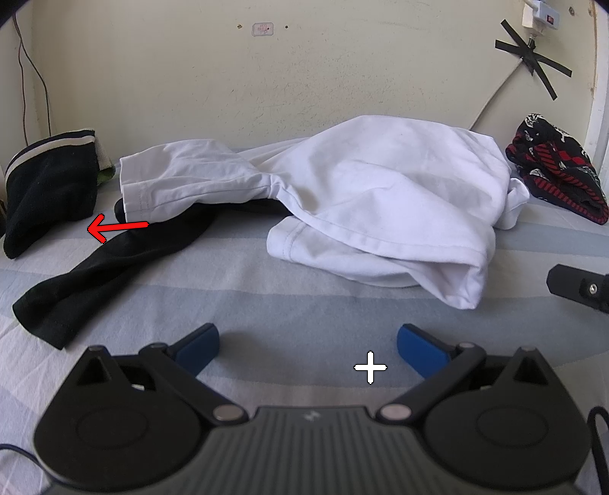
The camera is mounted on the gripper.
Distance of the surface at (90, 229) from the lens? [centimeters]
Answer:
25.2 centimeters
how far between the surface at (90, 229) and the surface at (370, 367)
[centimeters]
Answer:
32.1 centimeters
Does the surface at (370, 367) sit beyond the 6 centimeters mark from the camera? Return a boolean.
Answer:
True
